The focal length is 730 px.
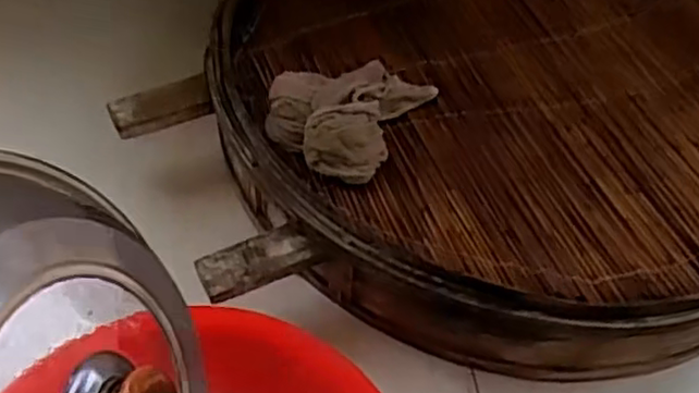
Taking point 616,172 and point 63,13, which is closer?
point 616,172

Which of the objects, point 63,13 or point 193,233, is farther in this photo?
point 63,13

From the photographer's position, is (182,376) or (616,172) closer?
(182,376)

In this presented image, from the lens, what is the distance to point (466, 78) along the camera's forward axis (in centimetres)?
85.4

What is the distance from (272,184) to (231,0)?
25.2 centimetres

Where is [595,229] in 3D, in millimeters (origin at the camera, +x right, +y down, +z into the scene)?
(256, 34, 760)

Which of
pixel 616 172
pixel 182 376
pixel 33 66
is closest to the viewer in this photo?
pixel 182 376

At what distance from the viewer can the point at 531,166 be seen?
0.798 meters

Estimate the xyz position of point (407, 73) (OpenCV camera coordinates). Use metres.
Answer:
(0.069, -0.145, 0.859)

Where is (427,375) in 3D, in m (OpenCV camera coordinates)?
(0.085, 0.196, 0.798)

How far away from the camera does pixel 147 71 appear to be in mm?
984

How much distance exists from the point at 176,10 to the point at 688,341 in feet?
2.549

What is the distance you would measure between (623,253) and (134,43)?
68.9 cm

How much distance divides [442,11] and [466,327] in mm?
406

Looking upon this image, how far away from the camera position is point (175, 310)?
1.604 feet

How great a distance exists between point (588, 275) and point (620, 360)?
0.115 m

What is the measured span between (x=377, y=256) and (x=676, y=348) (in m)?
0.345

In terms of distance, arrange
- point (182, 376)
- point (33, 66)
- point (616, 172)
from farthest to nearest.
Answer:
point (33, 66)
point (616, 172)
point (182, 376)

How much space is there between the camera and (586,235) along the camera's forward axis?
0.755 meters

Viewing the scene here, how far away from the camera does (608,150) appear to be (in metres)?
0.810

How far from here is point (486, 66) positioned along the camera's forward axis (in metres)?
0.864

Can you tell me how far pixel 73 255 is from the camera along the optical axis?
429mm

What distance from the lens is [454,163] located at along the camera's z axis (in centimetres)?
79.5
